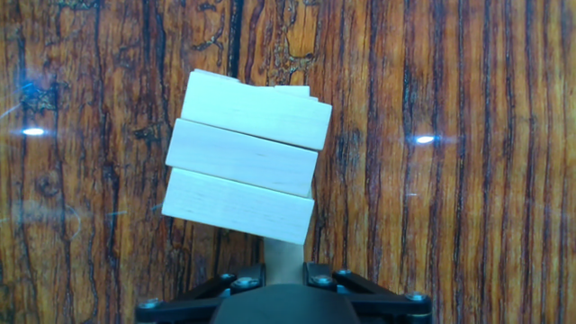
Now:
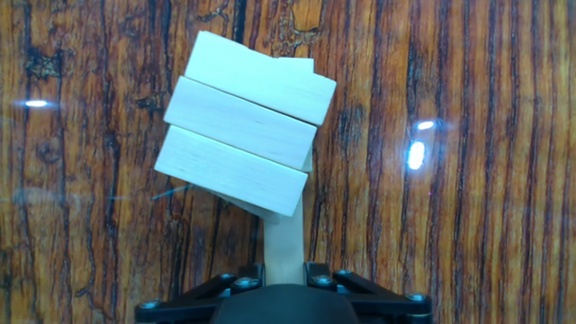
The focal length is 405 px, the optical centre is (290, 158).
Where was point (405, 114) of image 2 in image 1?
[402, 137]
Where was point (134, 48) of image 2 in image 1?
[130, 78]
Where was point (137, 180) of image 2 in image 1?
[136, 211]
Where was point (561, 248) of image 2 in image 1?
[560, 266]
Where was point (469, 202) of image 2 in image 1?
[468, 223]
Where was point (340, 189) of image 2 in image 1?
[340, 214]
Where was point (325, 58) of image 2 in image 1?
[320, 83]
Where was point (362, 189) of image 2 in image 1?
[361, 213]
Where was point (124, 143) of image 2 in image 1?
[123, 174]
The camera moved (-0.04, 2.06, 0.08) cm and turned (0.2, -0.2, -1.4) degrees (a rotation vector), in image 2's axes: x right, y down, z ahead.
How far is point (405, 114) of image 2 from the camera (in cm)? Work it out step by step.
In image 1: (402, 137)
Lens distortion: small
Corrected for the turn = (402, 137) rotated by (-0.2, 0.2, 1.4) degrees = (404, 141)
Parallax in y = 141 - 114 = 27 px
Pixels from centre = 141 - 158 = -17 px
Depth = (focal length × move down - pixels from centre × move ahead) / parallax = (405 × 2.06 - (-17) × 0.08) / 27 = (834.3 - (-1.36)) / 27 = 835.66 / 27 = 31.0 cm
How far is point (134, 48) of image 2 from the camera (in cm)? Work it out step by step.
In image 1: (130, 78)
Lens distortion: small
Corrected for the turn = (130, 78) rotated by (-0.2, 0.2, 1.4) degrees = (134, 76)
Parallax in y = 76 - 48 = 28 px
Pixels from centre = 76 - 158 = -82 px
Depth = (focal length × move down - pixels from centre × move ahead) / parallax = (405 × 2.06 - (-82) × 0.08) / 28 = (834.3 - (-6.56)) / 28 = 840.86 / 28 = 30.0 cm
